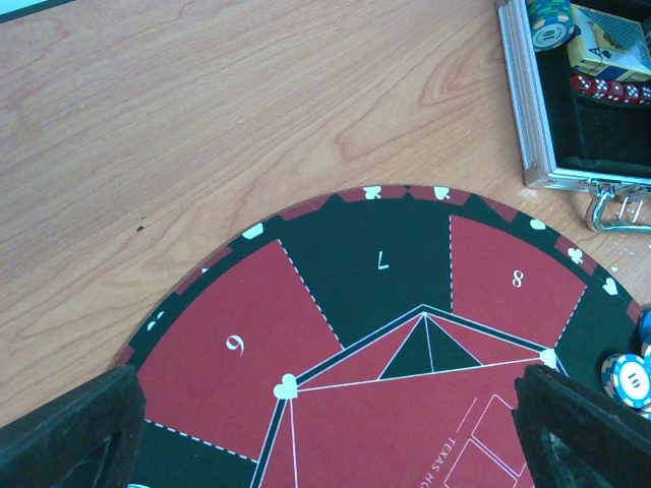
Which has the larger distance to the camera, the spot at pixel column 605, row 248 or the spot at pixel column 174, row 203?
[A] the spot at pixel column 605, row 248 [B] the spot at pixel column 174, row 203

[A]

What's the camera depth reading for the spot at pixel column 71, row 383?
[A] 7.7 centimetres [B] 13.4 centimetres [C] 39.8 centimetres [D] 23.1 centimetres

[D]

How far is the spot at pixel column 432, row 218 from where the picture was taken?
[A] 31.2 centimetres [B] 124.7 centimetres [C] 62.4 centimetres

[A]

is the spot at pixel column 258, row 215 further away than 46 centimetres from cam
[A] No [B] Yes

[A]

